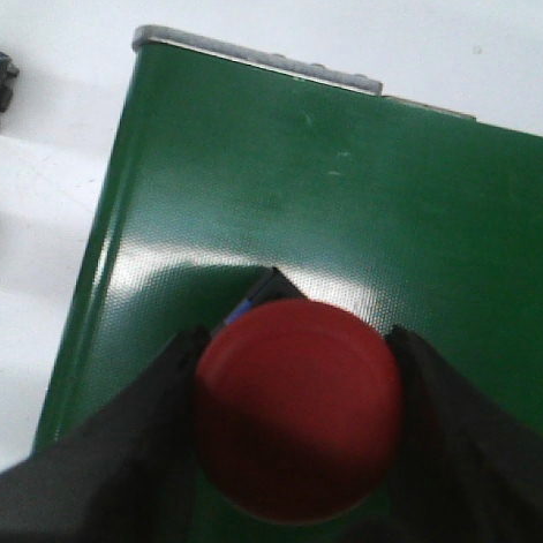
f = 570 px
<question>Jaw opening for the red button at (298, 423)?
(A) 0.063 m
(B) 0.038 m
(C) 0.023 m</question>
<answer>(B) 0.038 m</answer>
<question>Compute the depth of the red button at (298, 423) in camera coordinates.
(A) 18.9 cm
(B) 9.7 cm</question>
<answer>(B) 9.7 cm</answer>
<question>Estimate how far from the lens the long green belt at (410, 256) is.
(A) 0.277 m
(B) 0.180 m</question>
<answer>(B) 0.180 m</answer>
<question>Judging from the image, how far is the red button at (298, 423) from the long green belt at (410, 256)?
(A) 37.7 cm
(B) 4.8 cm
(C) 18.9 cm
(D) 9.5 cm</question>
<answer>(D) 9.5 cm</answer>
